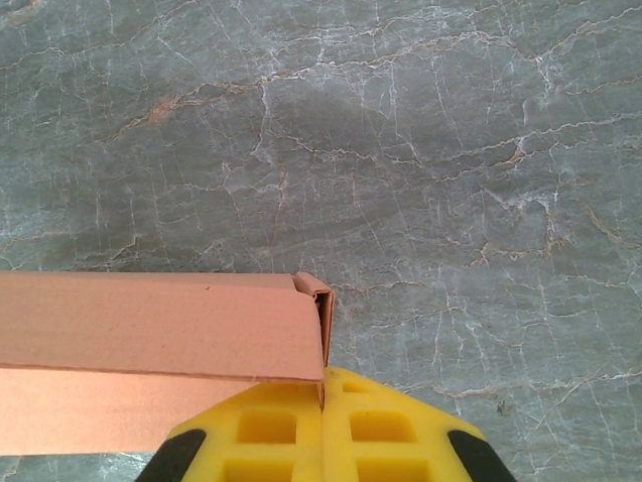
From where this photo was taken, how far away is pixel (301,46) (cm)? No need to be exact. 22 centimeters
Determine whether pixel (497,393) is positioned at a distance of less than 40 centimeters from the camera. Yes
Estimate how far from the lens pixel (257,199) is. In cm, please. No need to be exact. 21 centimeters
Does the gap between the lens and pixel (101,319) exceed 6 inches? No
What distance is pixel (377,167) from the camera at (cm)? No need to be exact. 21 centimeters
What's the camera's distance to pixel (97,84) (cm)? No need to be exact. 23 centimeters
